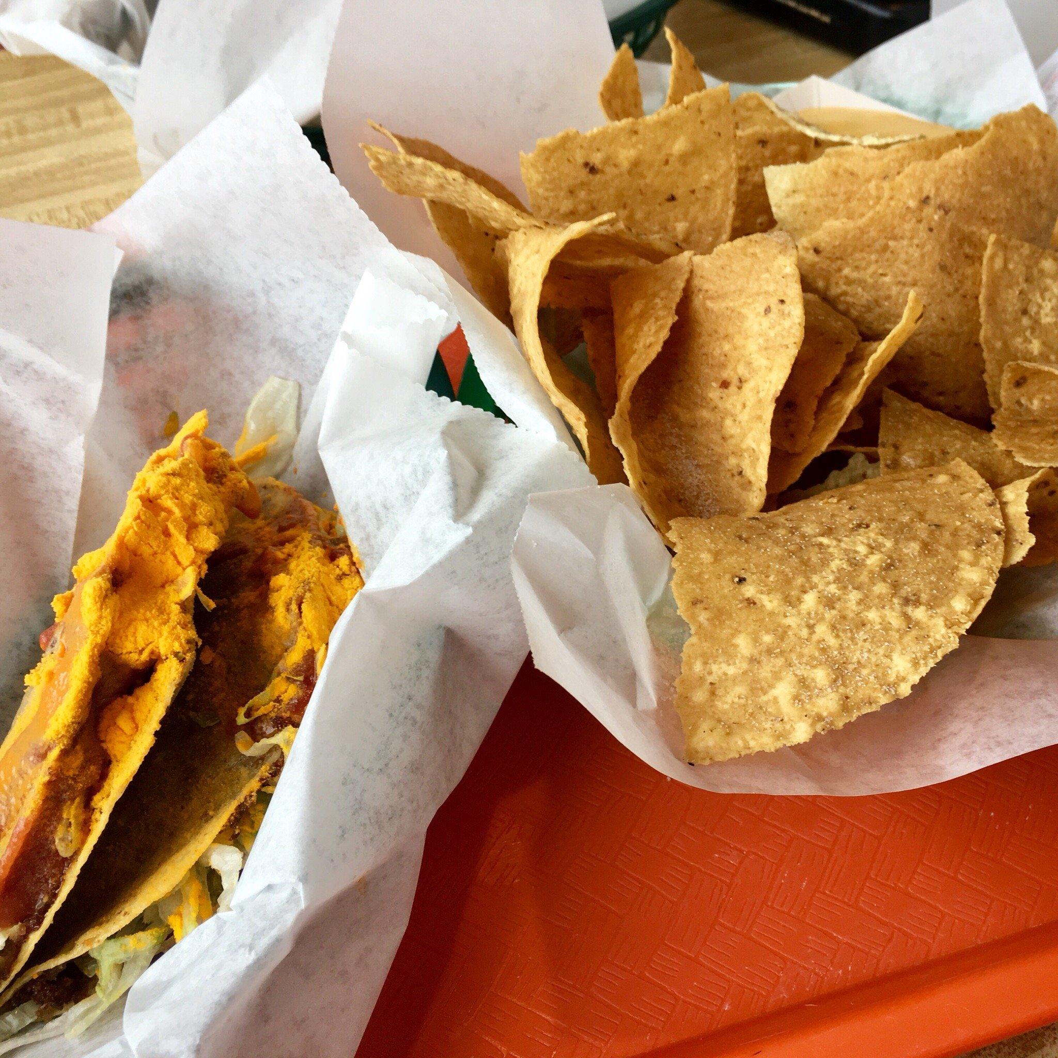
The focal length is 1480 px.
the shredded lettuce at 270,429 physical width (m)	0.014
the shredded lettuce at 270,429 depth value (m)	0.374
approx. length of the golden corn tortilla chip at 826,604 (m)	0.080
